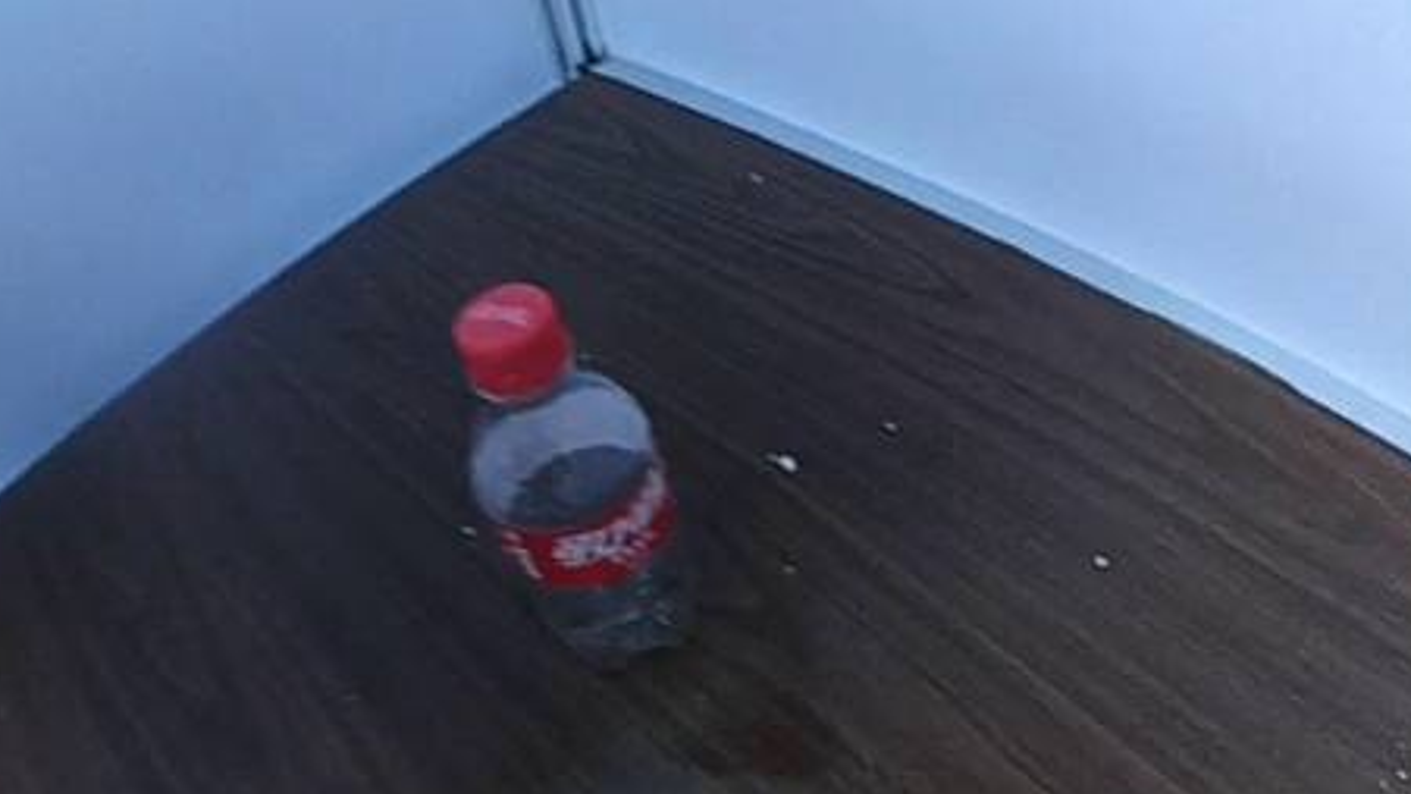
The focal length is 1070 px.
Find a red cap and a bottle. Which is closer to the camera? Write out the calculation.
Red cap: pixel (512, 340), depth ~ 28.6 cm
Bottle: pixel (575, 497), depth ~ 32.1 cm
Comparison: 28.6 < 32.1
Closer to the camera: red cap
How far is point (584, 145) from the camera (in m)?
0.64
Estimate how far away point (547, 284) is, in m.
0.56
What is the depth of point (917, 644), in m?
0.39
